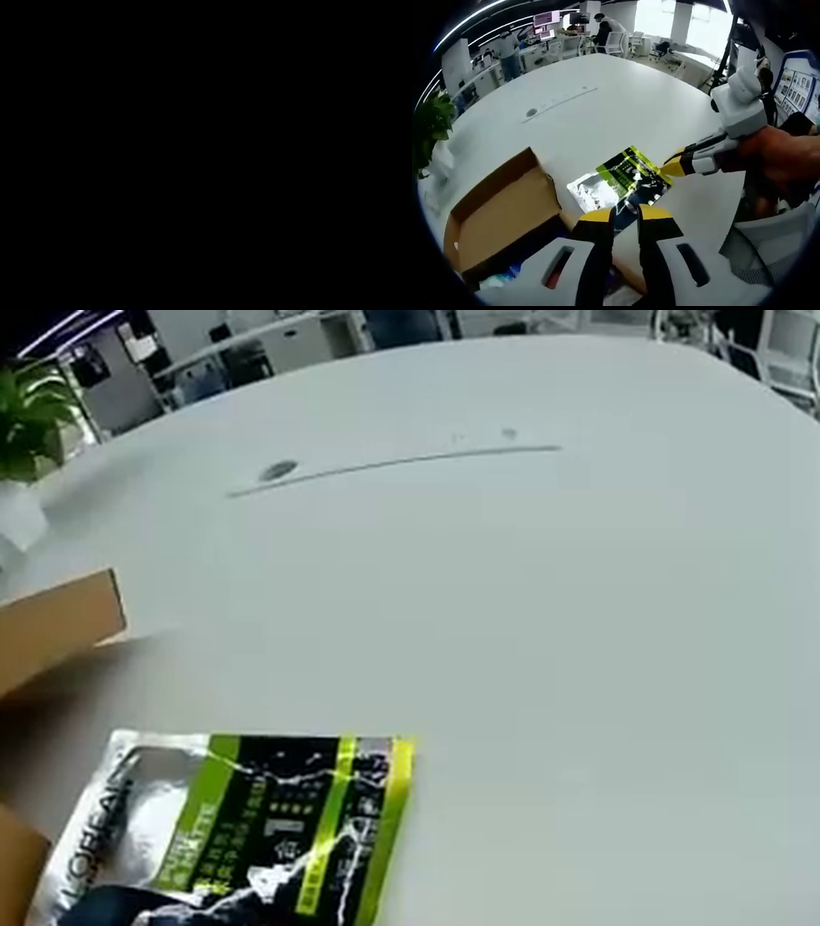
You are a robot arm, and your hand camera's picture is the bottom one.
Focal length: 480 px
Q: 300 millimeters: is the spot at (135,838) farther than that from the camera? Format: JSON
A: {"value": false}
Q: i need the depth for the spot at (361,674)
Answer in mm. Roughly is fine. Format: JSON
A: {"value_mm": 214}
Q: What's the distance to the spot at (0,541) from the camera position, in mm? Roughly is fine. Format: JSON
A: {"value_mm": 493}
Q: What's the z-distance of the spot at (543,431) from the camera, in mm? Roughly is fine. Format: JSON
A: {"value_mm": 394}
